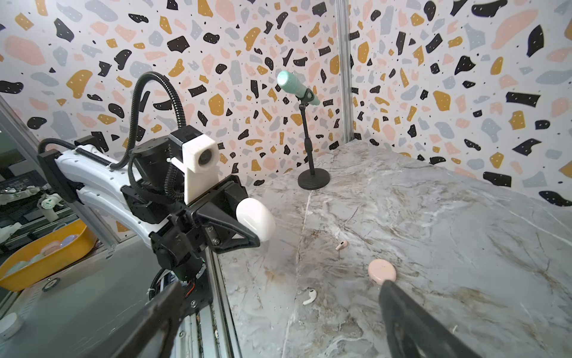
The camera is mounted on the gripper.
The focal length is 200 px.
### Which side of the round pink case near <382, 270> are the jaws on in the picture, left or right?
(A) left
(B) right
(A) left

### would the round white case near <255, 223> travel farther from the camera or closer to it on its way to the round pink case near <382, 270>?
(A) closer
(B) farther
(B) farther

### The round pink case near <382, 270> is where the round white case near <255, 223> has to end up. Which way does it move, left or right?
(A) right
(B) left
(A) right

